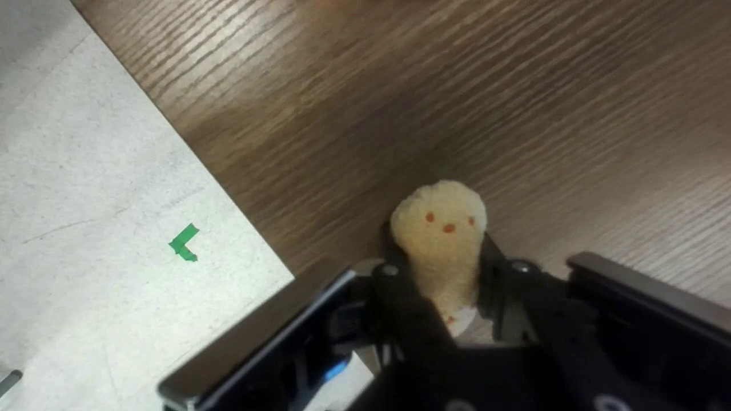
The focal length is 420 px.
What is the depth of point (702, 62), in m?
0.16
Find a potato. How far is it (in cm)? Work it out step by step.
Pixel: (441, 245)
Endpoints: (420, 187), (478, 296)
Apparent size = sqrt((478 - 420)^2 + (296 - 187)^2) = 123 px
Actual size ≈ 4.6 cm
Distance from the camera = focal length * actual size / apparent size = 420 * 4.6 / 123 = 15.7 cm
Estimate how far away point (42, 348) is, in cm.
96.5
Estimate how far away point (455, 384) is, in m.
0.07
